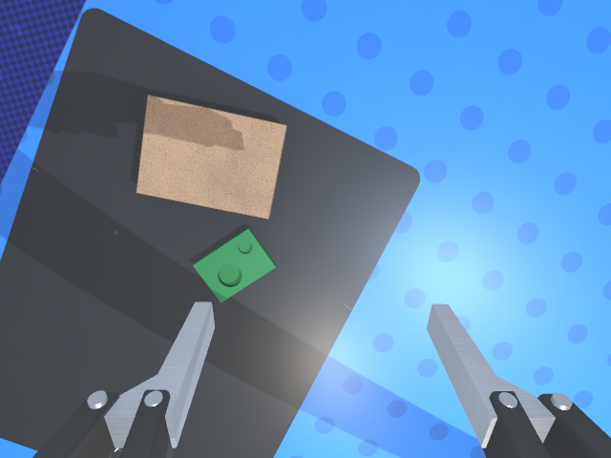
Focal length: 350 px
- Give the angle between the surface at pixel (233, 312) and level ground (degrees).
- ~0 deg
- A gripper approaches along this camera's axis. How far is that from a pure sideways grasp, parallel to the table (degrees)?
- ~79 deg
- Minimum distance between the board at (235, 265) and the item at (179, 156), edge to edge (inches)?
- ~0.6 inches
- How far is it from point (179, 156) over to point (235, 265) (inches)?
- ~4.5 inches
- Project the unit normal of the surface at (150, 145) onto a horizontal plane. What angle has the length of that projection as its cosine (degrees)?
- ~90 deg
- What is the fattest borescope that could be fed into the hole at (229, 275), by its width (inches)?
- ~0.9 inches
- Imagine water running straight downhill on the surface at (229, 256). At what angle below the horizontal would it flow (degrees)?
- ~0 deg
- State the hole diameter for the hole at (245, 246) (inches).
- ~0.5 inches
